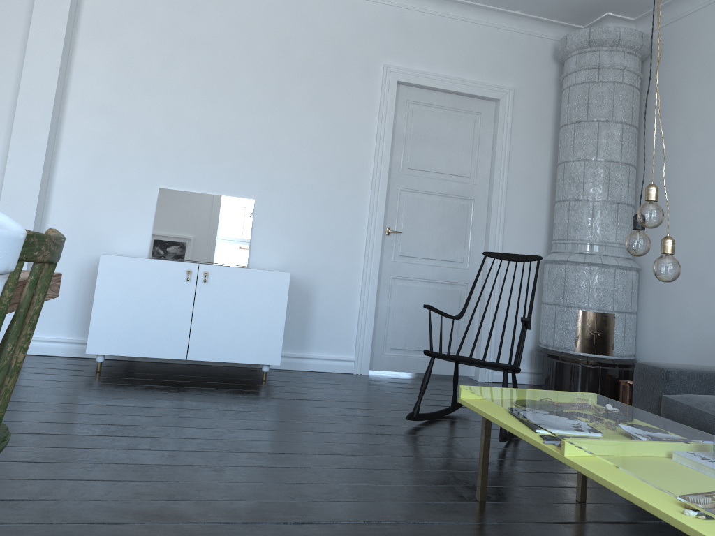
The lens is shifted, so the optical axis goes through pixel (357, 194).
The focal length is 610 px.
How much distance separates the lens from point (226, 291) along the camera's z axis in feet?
13.2

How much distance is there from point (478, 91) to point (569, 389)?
247 centimetres

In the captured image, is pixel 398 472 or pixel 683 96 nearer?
pixel 398 472

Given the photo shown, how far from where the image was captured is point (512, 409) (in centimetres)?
754

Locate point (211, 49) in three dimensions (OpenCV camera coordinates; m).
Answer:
(-1.11, -1.10, 4.68)

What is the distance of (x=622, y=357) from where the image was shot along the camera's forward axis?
4.55m

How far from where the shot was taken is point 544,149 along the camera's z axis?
533cm

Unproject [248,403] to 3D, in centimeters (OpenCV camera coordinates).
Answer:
(-61, 117, 344)

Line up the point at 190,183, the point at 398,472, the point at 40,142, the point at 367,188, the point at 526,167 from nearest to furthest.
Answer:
1. the point at 398,472
2. the point at 40,142
3. the point at 190,183
4. the point at 367,188
5. the point at 526,167

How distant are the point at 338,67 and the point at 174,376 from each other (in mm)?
2608

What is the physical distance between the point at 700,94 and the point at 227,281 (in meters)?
3.63

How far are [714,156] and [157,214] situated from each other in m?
3.97

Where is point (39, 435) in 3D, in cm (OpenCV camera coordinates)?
(-130, 99, 251)

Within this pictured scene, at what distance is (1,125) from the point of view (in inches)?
168

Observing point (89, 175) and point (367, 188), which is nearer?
point (89, 175)

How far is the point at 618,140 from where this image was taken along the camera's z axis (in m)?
4.77

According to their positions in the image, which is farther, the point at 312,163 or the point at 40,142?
the point at 312,163

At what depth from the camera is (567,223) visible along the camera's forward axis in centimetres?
484

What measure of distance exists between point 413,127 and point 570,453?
143 inches

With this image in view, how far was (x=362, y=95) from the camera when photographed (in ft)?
16.3

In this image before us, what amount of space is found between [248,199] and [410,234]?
133 centimetres

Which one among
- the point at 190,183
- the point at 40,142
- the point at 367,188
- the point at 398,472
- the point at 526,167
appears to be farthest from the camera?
the point at 526,167

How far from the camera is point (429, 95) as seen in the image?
516 centimetres
